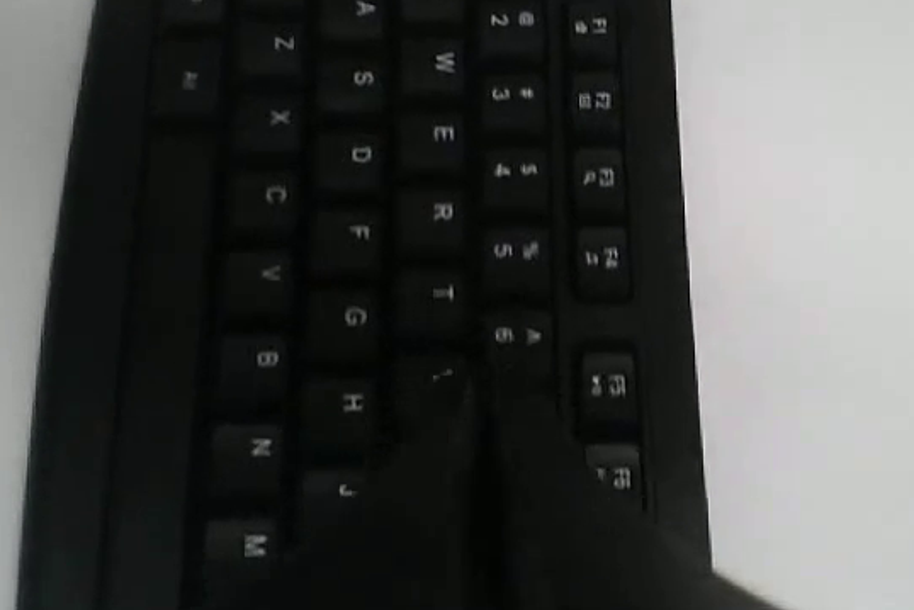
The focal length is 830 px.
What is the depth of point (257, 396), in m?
0.18
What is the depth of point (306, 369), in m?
0.18
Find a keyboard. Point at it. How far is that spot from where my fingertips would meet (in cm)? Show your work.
Where the fingertips would meet: pixel (483, 481), depth ≈ 12.0 cm
Keyboard: pixel (374, 169), depth ≈ 19.0 cm
Ahead = object depth − fingertip depth = 19.0 − 12.0 = 7.0 cm
Right of the fingertips ≈ -2.4 cm
Down from the fingertips ≈ -5.1 cm
Straight-line distance = √(ahead² + right² + down²) = √(7.0² + (-2.4)² + (-5.1)²) = 9.0 cm
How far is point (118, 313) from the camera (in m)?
0.19
